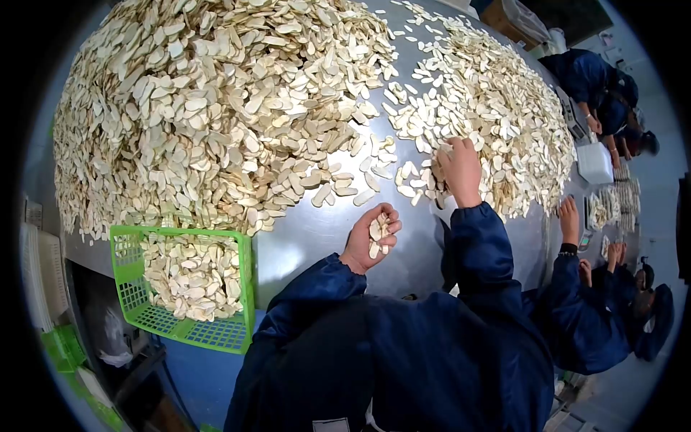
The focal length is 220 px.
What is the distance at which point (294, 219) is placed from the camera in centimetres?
40.5

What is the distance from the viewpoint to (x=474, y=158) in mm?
356

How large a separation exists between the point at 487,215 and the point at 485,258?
0.075 meters

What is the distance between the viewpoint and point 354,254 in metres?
0.385

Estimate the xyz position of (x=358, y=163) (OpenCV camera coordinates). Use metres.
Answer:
(0.003, -0.129, 0.424)

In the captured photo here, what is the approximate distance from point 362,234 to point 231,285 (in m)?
0.270

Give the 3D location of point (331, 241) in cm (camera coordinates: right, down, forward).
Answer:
(-4.9, 2.4, 41.6)

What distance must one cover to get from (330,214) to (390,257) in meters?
0.144

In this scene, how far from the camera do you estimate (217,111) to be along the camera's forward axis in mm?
231

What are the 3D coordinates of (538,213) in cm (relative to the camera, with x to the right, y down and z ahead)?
(58.6, -4.9, 53.8)

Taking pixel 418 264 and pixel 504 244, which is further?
pixel 418 264

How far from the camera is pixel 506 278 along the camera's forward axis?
0.338m

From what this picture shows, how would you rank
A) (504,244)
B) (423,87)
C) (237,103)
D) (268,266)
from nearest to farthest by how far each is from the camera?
1. (237,103)
2. (504,244)
3. (268,266)
4. (423,87)

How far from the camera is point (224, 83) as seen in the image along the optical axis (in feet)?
0.783

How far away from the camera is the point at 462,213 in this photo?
0.360 metres

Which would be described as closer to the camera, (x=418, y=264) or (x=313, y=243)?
(x=313, y=243)

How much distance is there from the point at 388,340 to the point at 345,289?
14.9 cm

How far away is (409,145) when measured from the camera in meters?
0.442

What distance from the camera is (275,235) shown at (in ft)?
1.318

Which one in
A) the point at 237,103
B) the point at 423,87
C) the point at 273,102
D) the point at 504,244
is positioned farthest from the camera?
the point at 423,87

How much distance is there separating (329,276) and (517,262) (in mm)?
534

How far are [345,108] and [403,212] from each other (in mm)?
244

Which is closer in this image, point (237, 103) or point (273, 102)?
point (237, 103)
